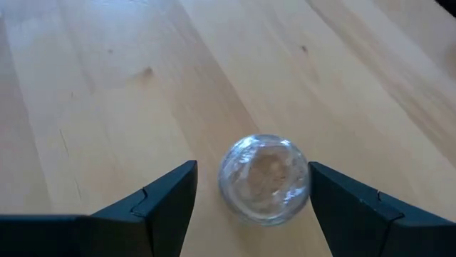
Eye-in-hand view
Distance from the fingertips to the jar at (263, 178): 18 mm.
